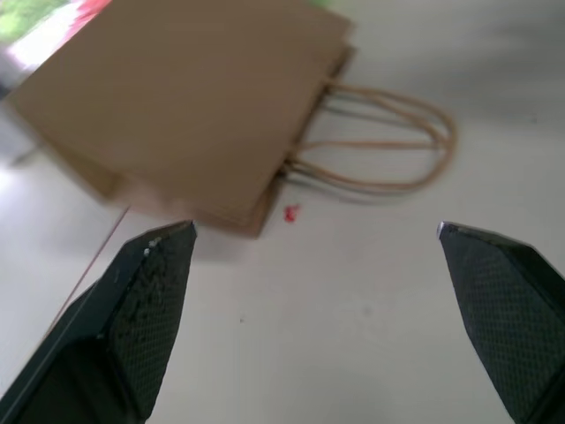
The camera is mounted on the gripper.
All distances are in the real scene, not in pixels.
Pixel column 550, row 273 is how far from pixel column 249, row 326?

13.7 centimetres.

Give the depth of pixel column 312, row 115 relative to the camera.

26.5 centimetres.

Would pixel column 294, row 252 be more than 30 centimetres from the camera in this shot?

No.

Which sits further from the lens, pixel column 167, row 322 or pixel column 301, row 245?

Pixel column 301, row 245.

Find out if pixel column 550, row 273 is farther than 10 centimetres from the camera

No.

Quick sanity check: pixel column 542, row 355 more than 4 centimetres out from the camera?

Yes.

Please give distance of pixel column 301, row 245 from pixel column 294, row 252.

0.6 centimetres.

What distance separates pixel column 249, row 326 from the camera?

17.6 centimetres.

